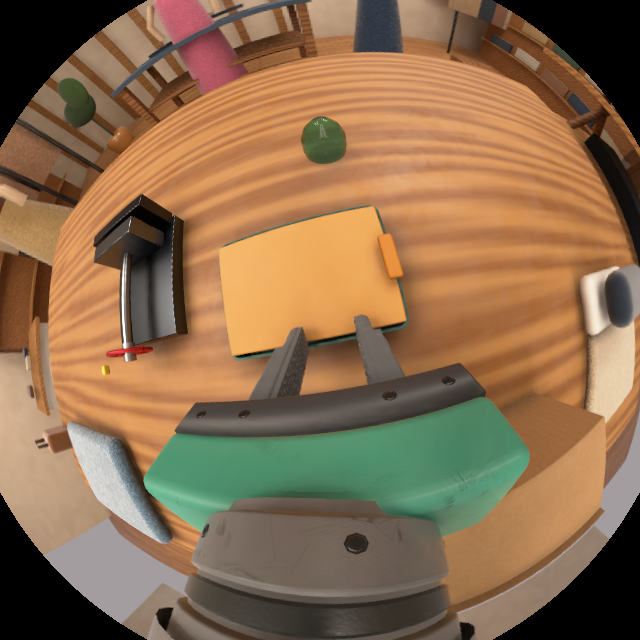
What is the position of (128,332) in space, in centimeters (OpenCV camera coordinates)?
(-25.4, 1.7, 21.2)

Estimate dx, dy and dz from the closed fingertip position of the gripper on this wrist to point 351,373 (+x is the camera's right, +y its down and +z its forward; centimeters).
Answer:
(2.4, 4.5, 4.3)

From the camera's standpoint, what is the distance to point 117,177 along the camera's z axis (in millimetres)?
342

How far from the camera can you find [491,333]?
0.206 m

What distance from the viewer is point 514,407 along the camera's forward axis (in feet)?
0.604

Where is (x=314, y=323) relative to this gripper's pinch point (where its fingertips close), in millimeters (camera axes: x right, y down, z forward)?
(-14, -9, 10)

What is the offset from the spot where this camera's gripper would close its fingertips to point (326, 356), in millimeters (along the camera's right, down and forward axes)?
(-2, 27, 47)

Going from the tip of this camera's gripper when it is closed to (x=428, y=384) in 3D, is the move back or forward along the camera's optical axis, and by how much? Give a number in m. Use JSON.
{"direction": "back", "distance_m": 0.122}

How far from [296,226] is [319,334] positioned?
109mm

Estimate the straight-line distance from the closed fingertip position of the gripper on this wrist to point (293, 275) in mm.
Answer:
65

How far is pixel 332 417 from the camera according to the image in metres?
0.061

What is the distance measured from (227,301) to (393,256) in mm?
165

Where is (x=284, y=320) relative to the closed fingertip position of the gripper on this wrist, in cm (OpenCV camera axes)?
(-4.2, -1.2, 1.4)

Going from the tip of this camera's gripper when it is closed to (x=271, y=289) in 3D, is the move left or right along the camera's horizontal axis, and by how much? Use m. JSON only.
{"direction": "left", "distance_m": 0.055}

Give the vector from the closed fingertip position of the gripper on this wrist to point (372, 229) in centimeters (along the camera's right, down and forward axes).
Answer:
(4.1, -9.8, 0.7)

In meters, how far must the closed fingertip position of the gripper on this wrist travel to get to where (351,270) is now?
0.061

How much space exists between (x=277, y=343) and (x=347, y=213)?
14.3 centimetres

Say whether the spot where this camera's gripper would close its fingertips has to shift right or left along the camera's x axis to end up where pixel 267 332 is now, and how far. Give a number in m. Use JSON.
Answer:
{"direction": "left", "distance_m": 0.058}

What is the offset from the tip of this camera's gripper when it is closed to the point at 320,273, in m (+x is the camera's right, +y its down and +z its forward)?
(-0.009, -0.055, 0.012)

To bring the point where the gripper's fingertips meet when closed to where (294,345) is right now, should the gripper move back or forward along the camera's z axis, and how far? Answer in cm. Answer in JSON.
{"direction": "back", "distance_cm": 3.6}
